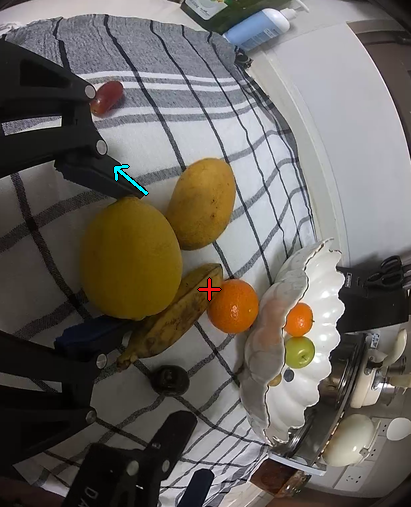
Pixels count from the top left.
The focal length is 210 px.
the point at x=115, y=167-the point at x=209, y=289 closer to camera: The point at x=115, y=167
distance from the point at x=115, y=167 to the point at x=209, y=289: 10 cm
